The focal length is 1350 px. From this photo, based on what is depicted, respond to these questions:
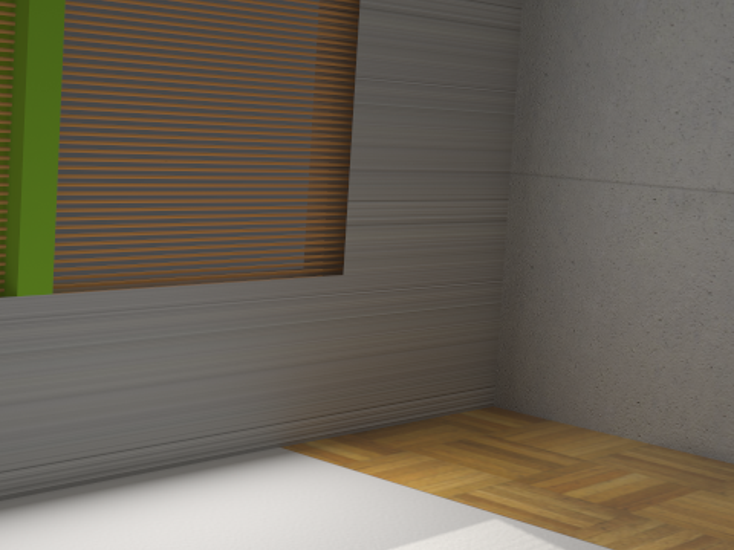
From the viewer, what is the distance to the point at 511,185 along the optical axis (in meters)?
6.19

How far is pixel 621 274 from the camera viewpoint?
5.83 m

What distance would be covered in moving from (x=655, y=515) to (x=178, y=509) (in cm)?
163

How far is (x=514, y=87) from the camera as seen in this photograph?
614 centimetres

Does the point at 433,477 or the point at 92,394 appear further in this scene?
the point at 433,477

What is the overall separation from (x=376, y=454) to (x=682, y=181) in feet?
5.58

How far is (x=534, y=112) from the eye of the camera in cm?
609

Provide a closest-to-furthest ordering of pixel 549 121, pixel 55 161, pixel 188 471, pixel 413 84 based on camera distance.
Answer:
pixel 55 161, pixel 188 471, pixel 413 84, pixel 549 121

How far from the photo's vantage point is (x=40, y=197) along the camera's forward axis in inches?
170

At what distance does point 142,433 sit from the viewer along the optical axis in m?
4.77

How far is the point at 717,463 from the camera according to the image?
551cm

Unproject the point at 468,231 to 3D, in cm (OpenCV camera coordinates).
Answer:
(45, -20, 602)

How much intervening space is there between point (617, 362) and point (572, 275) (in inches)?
17.0

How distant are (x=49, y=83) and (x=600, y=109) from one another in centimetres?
256

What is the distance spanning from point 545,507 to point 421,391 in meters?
1.29

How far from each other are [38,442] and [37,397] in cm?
15

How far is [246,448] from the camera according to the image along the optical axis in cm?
516

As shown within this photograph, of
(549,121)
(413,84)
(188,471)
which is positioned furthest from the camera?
(549,121)

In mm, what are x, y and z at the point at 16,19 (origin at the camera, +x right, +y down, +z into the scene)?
(-1118, -816, 4253)

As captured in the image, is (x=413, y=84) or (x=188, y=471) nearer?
(x=188, y=471)

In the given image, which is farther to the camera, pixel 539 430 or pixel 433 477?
pixel 539 430

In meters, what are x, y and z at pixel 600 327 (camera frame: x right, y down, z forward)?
(1.01, 0.23, 5.91)

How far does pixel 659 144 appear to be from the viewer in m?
5.68
